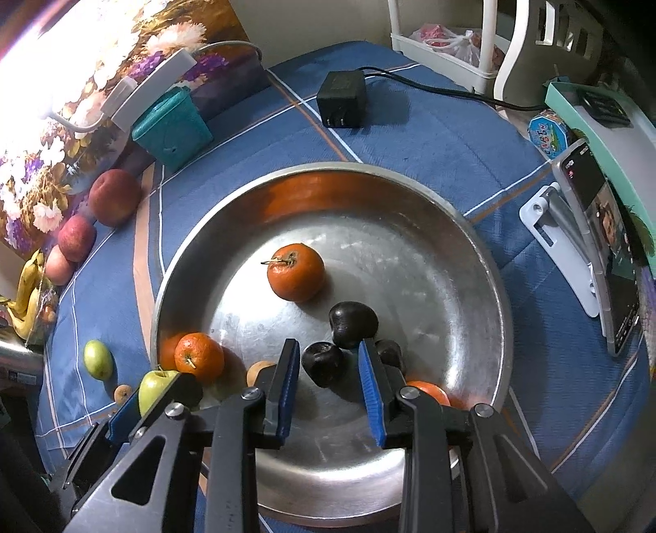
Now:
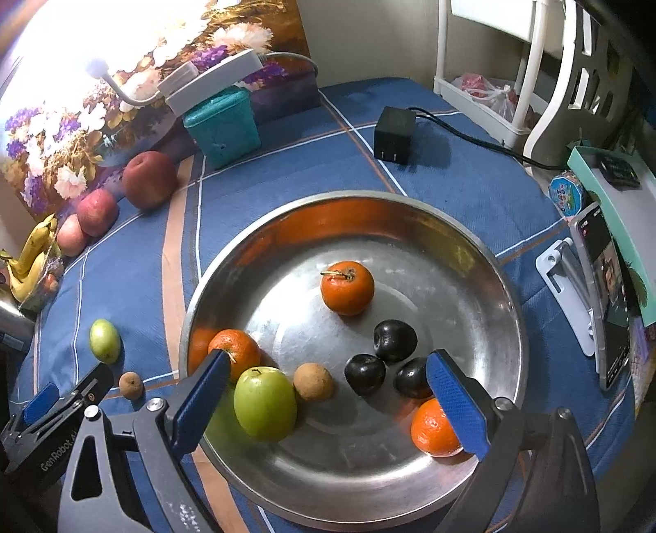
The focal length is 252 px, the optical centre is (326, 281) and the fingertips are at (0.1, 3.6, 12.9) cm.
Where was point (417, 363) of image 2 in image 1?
[381, 346]
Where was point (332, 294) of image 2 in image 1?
[276, 283]
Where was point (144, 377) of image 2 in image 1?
[134, 387]
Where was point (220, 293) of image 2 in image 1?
[180, 298]
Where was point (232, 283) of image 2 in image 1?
[190, 284]
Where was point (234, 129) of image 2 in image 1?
[182, 129]
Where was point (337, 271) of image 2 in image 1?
[277, 257]
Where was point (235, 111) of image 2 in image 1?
[179, 112]
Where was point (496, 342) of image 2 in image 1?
[474, 314]
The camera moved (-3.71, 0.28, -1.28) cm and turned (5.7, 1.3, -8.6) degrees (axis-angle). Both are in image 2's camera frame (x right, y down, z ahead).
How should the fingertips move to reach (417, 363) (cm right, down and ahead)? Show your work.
In image 1: (381, 346)
Lens distortion: too large to triangulate
Depth by eye ≈ 14.4 cm
Right of the camera ≈ 5.7 cm
Down from the camera ≈ 5.1 cm
From the fingertips = (right, down, depth) - fingertips = (5.7, 5.1, 14.4) - (0.1, 3.6, 12.9) = (5.6, 1.5, 1.5) cm
Between the fingers? no
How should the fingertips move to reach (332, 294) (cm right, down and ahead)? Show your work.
In image 1: (276, 283)
Lens distortion: small
With the camera's turn undone = (276, 283) rotated by (-5.7, -1.3, 8.6) degrees = (268, 300)
Shift in x = 268 - 332 = -64 px
Pixels from centre = 268 - 326 = -58 px
Depth = (focal length * move right - pixels from centre * move ahead) / shift = (252 * (-3.71) - (-58) * (-1.28)) / (-64) = (-934.92 - 74.24) / (-64) = -1009.16 / (-64) = 15.8 cm
Right of the camera = (x - centre x) * depth / focal length = (332 - 326) * 15.8 / 252 = 0.4 cm
Down from the camera = (y - centre y) * depth / focal length = (294 - 281) * 15.8 / 252 = 0.8 cm
From the fingertips = (right, down, depth) - fingertips = (0.4, 0.8, 15.8) - (0.1, 3.6, 12.9) = (0.3, -2.8, 2.9) cm
Between the fingers? no
